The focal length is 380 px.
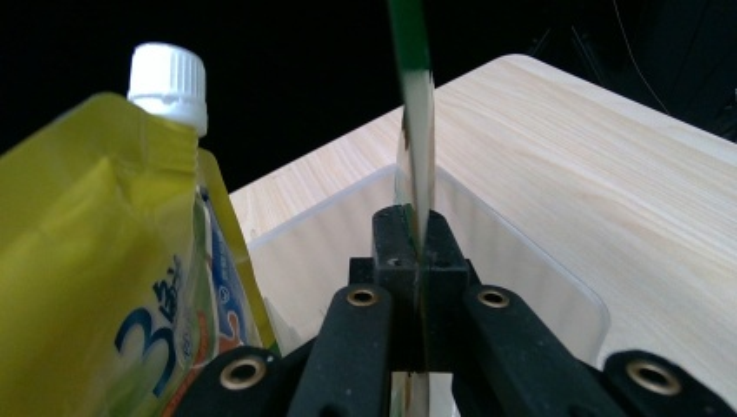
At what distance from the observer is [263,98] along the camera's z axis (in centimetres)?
79.1

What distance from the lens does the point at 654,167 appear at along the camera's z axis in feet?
0.924

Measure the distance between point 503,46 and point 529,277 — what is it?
1.190 metres

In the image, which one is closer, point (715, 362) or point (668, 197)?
point (715, 362)

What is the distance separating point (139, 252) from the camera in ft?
0.275

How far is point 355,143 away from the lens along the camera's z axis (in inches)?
15.20

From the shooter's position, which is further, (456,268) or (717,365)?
(717,365)

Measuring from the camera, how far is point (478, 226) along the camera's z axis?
187 millimetres

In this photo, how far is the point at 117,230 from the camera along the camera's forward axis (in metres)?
0.078

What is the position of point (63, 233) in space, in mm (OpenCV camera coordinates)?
(-54, 4, 67)

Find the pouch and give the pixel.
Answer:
(416, 112)

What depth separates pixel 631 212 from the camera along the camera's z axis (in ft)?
0.855

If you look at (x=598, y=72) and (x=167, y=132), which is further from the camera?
(x=598, y=72)

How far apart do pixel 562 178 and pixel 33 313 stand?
31.6cm

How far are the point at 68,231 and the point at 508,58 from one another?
45.6 centimetres

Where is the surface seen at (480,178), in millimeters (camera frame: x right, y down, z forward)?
(94, -26, 318)

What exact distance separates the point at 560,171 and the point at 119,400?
31.1cm

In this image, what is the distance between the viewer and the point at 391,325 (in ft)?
0.212
